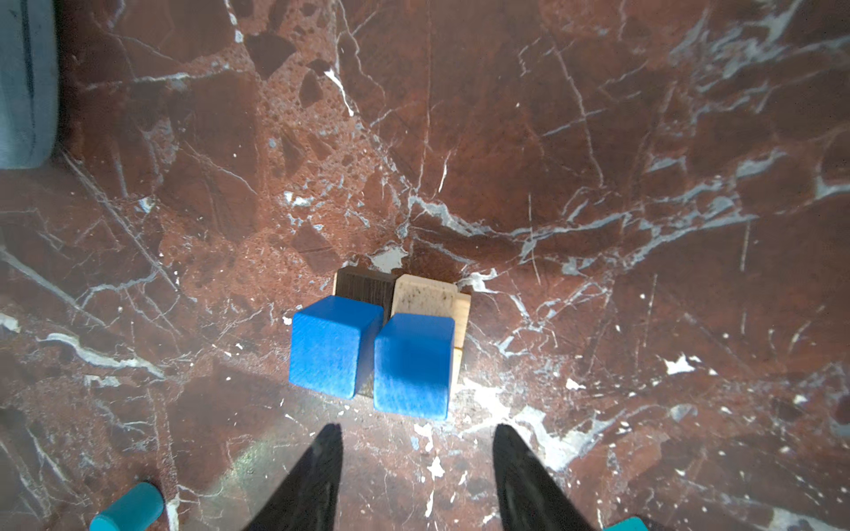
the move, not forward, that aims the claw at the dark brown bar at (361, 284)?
1.0 inches left, 0.6 inches up.
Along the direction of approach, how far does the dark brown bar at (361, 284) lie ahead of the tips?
2.6 inches.
